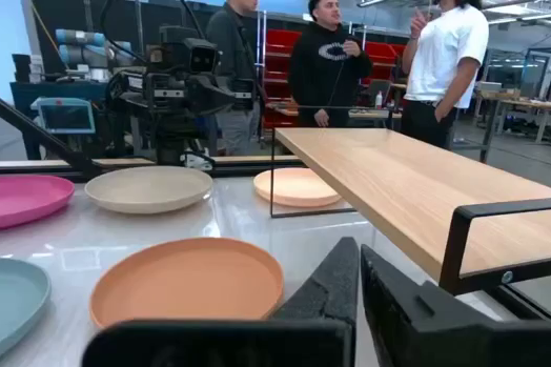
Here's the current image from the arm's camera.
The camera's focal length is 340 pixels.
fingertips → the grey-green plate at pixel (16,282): 41 cm
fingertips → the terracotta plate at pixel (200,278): 31 cm
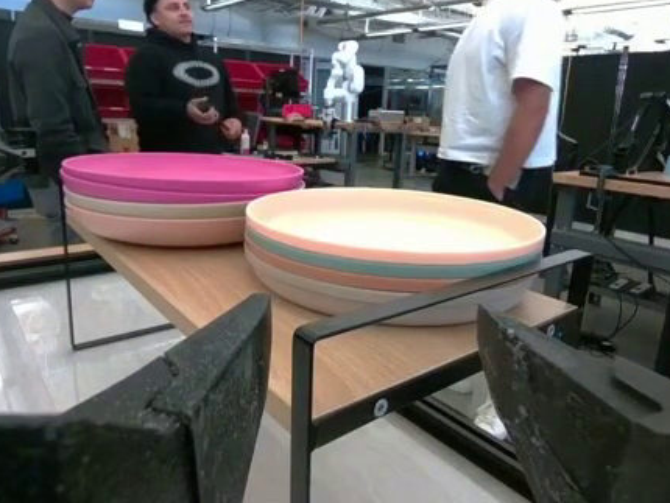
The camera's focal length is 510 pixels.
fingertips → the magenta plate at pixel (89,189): 29 cm
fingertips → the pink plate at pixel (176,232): 26 cm
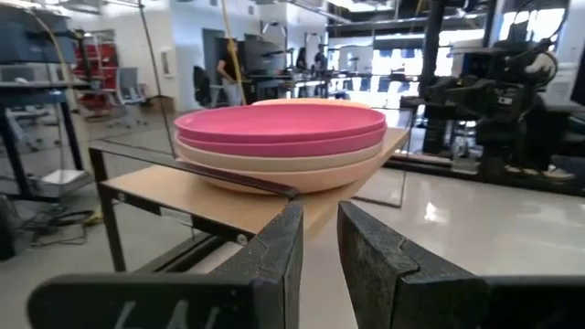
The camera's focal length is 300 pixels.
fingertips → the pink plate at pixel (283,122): 26 cm
